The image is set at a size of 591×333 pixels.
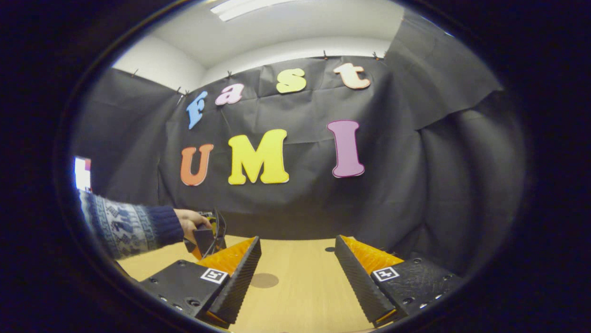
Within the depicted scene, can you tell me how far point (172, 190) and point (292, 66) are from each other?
1386 mm

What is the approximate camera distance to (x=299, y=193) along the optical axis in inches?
27.68

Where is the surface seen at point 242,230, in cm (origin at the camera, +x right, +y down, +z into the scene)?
(-29.7, 39.7, 73.4)

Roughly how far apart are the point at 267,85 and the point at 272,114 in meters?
0.308

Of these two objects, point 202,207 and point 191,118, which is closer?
point 202,207

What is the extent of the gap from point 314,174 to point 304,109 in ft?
1.360

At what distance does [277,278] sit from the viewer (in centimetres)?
35.1

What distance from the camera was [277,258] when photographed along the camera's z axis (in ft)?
1.624

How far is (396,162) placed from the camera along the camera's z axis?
0.599 meters

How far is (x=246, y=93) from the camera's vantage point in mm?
938

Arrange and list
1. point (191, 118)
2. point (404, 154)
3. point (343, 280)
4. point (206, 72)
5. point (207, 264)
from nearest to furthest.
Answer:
point (207, 264)
point (343, 280)
point (404, 154)
point (191, 118)
point (206, 72)

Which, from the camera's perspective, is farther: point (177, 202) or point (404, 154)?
point (177, 202)

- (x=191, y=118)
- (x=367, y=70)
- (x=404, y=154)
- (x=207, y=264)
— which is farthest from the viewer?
(x=191, y=118)

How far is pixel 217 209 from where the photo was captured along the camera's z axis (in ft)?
2.516

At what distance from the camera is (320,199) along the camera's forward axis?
0.685 meters

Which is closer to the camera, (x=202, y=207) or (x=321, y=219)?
(x=321, y=219)

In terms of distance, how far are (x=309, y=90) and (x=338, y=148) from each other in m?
0.462

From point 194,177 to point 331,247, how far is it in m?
0.952

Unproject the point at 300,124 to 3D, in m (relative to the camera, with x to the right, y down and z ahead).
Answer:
(0.027, -0.249, 0.772)

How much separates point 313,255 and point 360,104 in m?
0.834

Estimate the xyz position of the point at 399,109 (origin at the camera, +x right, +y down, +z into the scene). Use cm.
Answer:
(55.0, -35.3, 61.8)

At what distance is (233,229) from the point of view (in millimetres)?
737

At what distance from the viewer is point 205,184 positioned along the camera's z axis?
0.827 metres
